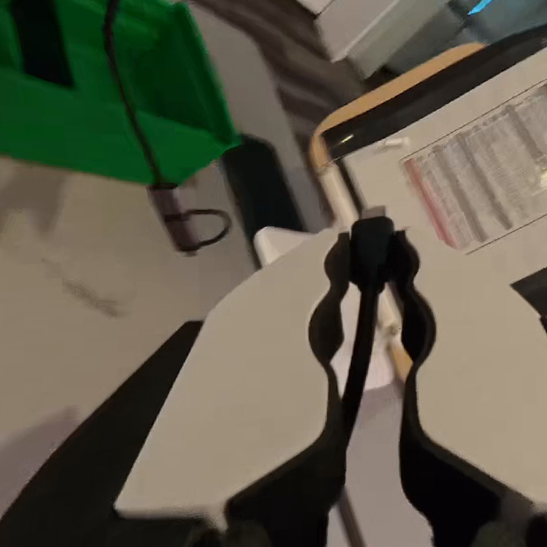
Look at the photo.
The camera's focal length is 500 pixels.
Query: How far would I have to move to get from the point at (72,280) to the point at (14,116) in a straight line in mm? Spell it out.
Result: one hundred thirty-two millimetres
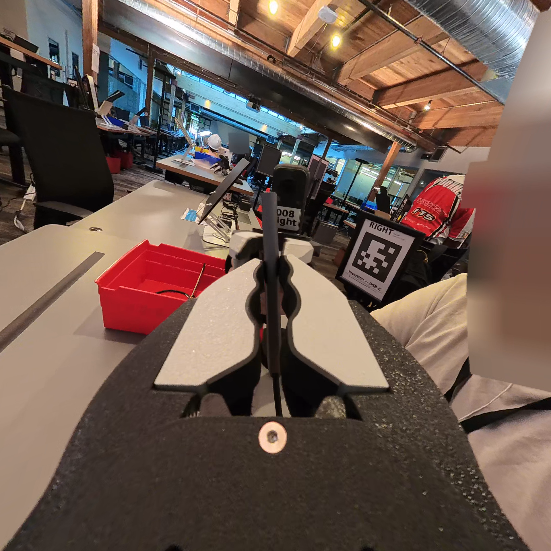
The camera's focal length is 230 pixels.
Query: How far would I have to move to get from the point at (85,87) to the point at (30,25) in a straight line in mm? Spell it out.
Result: three thousand six hundred thirty-nine millimetres
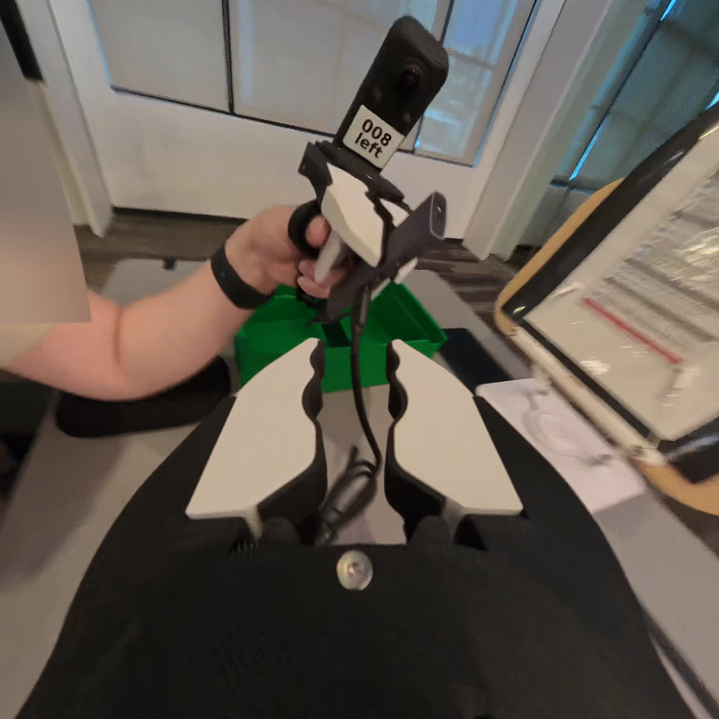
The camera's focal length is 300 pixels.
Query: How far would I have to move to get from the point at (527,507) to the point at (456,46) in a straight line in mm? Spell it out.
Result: three thousand four hundred seventy-nine millimetres
